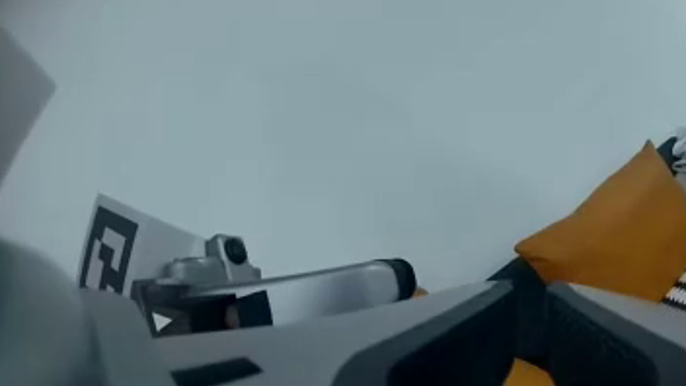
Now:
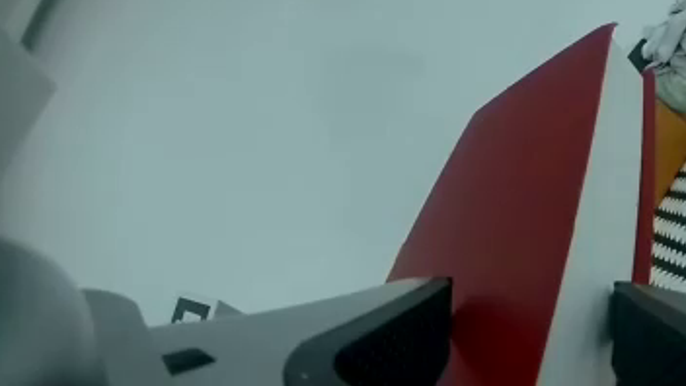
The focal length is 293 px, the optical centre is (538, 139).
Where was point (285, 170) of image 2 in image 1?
[302, 141]
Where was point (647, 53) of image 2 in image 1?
[678, 151]
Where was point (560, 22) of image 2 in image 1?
[610, 100]
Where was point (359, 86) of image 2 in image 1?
[414, 89]
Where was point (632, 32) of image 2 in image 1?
[663, 130]
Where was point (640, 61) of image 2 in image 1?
[669, 156]
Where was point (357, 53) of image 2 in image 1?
[424, 58]
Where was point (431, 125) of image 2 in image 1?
[471, 154]
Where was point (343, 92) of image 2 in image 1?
[397, 89]
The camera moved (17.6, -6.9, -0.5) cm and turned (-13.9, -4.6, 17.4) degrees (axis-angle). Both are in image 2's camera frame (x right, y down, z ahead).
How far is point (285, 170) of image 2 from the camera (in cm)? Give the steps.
Same point in image 1: (302, 141)
Lens distortion: too large to triangulate
Depth by eye ≈ 67.5 cm
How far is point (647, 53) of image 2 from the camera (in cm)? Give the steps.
Same point in image 1: (678, 151)
Lens distortion: too large to triangulate
Depth by eye ≈ 94.2 cm
